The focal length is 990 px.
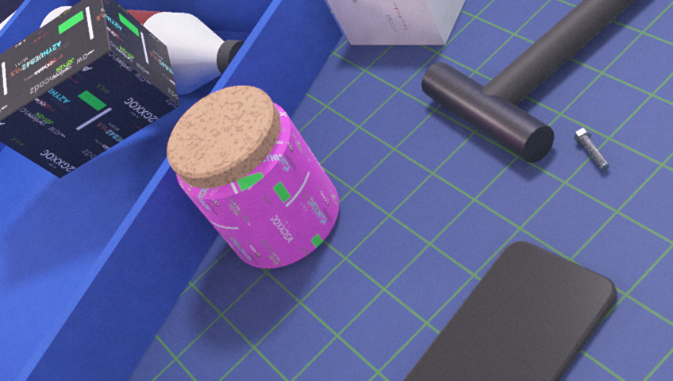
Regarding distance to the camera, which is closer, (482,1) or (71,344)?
(71,344)

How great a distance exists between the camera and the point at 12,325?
757 mm

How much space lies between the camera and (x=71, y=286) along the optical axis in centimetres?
75.7

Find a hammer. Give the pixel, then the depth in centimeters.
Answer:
(521, 81), 67.5 centimeters

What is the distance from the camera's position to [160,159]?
2.654 feet

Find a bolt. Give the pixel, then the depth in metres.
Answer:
[590,148], 0.633 metres

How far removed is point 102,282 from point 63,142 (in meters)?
0.159

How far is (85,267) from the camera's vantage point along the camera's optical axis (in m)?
0.765

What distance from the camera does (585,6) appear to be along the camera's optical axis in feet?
2.255

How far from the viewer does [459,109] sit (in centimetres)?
68.5

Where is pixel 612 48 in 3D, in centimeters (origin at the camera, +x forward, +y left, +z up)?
(68.9, -19.1, 9.9)

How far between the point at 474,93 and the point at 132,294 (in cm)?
27.0

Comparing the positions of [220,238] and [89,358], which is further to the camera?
[220,238]

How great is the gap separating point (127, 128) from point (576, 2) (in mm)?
352

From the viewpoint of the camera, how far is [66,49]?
2.369ft

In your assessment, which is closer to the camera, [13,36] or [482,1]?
[482,1]

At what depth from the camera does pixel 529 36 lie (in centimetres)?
72.9

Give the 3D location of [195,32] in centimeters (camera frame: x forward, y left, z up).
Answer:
(80.2, 11.4, 12.7)

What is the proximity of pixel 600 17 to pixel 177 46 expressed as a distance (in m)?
0.330

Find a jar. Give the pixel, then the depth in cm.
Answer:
(253, 176), 62.1 cm
